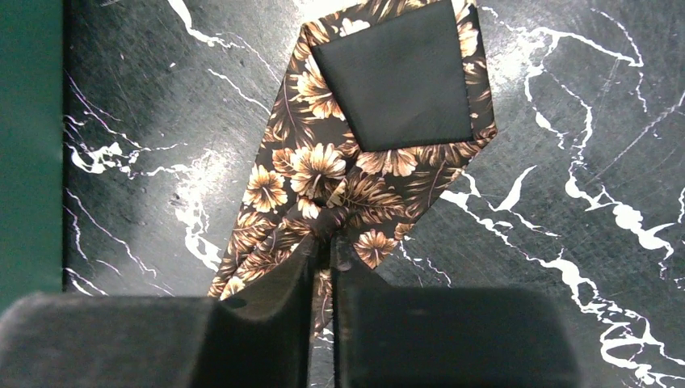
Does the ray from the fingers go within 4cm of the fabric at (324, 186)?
Yes.
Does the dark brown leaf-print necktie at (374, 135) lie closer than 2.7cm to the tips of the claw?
No.
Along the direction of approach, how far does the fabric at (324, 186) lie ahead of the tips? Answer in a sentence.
I'd say 1.5cm.
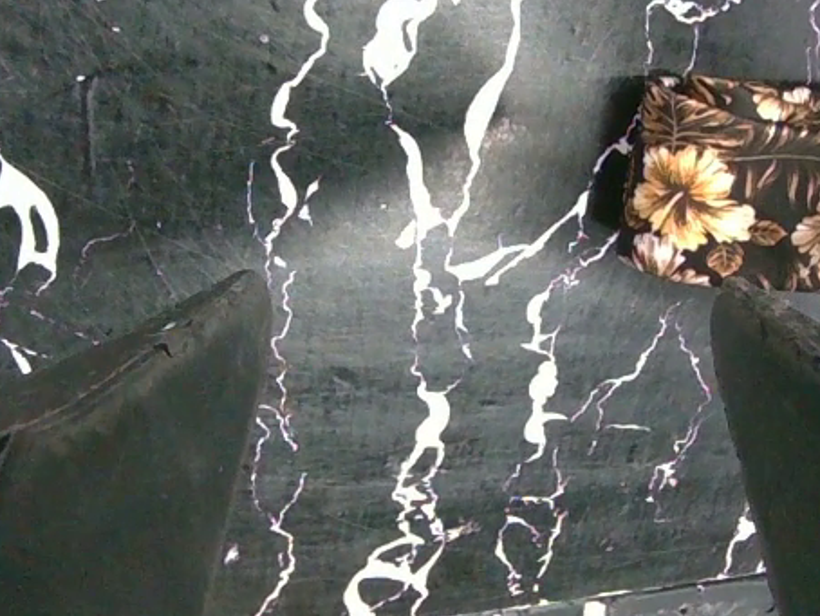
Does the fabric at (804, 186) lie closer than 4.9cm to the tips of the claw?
No.
